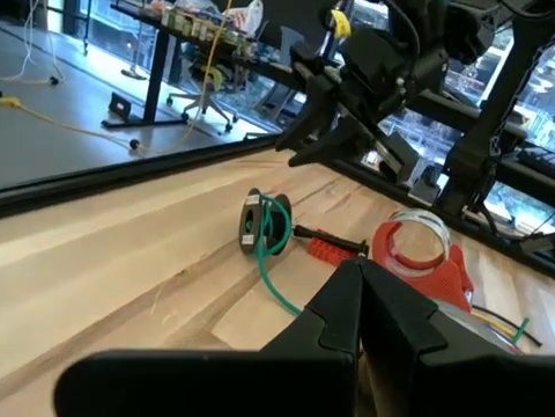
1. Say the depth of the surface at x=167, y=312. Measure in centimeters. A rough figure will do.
30 cm
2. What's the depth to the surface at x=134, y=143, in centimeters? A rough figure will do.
270 cm
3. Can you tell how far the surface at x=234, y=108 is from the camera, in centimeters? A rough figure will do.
363 cm
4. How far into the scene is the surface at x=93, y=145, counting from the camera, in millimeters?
2495 mm
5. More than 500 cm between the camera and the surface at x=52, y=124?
Nope
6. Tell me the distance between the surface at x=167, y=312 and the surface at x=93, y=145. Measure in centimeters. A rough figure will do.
249 cm
